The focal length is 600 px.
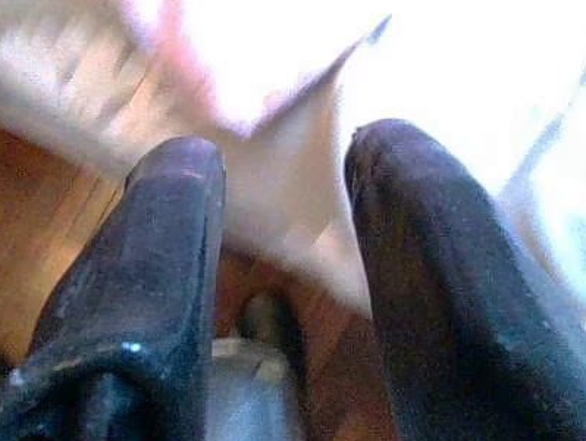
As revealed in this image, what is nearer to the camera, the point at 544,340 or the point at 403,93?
the point at 544,340

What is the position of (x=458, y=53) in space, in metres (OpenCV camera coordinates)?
(0.059, -0.060, 0.208)

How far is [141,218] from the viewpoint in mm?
67

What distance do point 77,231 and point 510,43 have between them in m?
0.563

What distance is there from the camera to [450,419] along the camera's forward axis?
65mm

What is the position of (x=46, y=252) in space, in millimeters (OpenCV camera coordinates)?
(-286, 36, 665)

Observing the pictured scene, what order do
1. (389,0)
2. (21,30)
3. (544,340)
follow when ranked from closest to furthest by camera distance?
(544,340) < (389,0) < (21,30)

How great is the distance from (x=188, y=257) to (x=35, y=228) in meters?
0.665

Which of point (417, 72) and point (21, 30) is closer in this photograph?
point (417, 72)

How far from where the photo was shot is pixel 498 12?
0.690 feet

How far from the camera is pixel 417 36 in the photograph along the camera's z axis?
7.99 inches

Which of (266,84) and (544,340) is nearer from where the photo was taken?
(544,340)

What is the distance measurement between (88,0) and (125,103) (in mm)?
45

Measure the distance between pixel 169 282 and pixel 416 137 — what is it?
0.045m

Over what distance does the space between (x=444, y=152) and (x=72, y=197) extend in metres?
0.642

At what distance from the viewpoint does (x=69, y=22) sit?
9.65 inches

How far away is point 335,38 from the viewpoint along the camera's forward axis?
20.1 cm

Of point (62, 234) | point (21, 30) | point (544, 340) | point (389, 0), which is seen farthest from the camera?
point (62, 234)

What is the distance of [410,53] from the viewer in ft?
0.668

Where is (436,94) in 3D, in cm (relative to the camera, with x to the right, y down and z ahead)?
(5.1, -4.5, 20.9)

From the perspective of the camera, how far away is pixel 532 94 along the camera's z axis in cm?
21.0

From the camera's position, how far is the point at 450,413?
65 millimetres
